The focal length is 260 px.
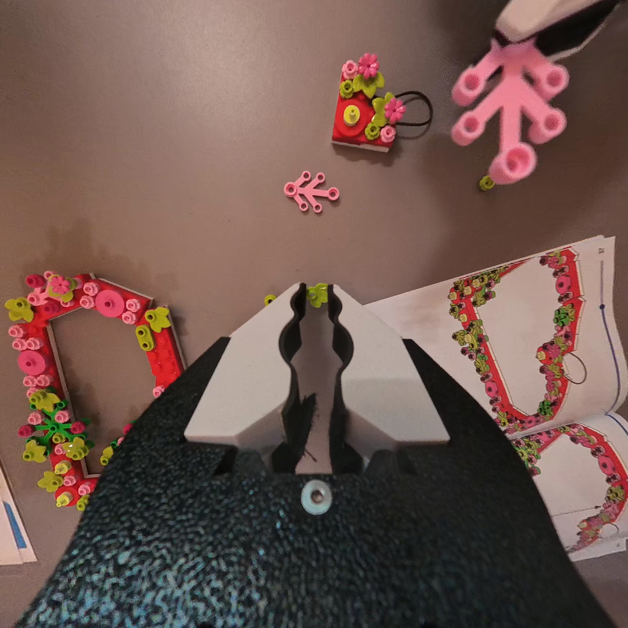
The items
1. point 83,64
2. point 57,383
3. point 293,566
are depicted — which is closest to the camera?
point 293,566

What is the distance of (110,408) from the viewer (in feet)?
0.587

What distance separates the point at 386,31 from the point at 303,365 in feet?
0.624

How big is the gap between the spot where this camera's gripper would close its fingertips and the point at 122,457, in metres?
0.113

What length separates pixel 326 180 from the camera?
152mm

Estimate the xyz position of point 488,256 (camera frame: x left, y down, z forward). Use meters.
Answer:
(-0.107, -0.035, 0.162)

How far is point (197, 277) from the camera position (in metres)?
0.162

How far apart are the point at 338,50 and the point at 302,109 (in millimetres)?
33

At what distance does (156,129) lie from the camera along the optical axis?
5.70 inches

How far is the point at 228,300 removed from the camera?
165mm

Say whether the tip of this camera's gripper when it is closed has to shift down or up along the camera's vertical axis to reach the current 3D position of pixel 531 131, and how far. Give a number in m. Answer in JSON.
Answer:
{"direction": "up", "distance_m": 0.023}

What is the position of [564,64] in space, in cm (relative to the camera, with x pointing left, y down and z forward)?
(-13.3, -13.3, 14.0)

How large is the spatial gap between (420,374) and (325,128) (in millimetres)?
140

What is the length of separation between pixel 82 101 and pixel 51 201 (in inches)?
2.25

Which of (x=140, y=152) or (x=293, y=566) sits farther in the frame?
(x=140, y=152)

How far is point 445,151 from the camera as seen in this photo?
0.489 ft

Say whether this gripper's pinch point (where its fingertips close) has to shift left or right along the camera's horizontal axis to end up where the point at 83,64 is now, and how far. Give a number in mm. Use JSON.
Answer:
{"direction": "left", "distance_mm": 121}

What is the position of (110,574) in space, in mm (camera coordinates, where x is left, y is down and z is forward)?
(31, 40, 41)

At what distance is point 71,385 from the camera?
0.175m

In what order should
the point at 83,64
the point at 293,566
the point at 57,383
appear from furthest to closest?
the point at 57,383, the point at 83,64, the point at 293,566

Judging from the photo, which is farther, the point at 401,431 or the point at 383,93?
the point at 383,93

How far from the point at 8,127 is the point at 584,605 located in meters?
0.274

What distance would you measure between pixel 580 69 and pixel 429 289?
0.137m

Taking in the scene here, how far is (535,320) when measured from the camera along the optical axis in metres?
0.167

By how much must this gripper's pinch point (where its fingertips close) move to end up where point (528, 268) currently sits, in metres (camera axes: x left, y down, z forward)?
(-0.131, -0.013, 0.009)

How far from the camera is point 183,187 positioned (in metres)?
0.151

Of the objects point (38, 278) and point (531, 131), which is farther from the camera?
point (38, 278)
